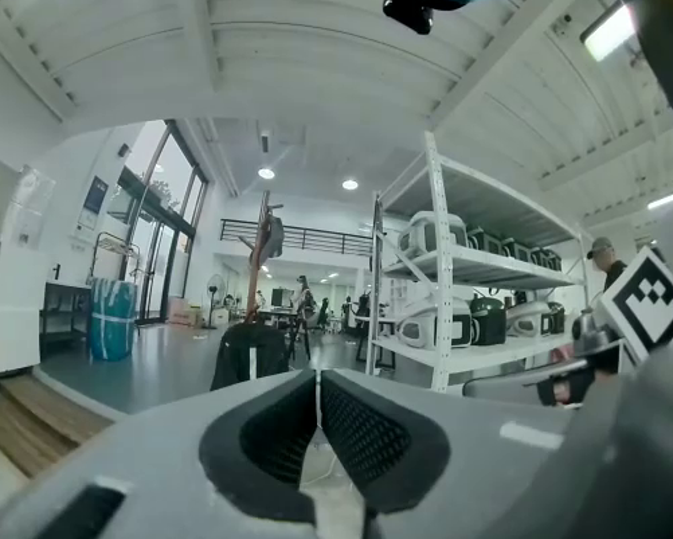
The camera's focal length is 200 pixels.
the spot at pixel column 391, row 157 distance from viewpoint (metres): 5.05
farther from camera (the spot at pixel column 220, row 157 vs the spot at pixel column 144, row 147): spot at pixel column 220, row 157
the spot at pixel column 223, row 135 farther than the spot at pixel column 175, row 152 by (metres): 0.70
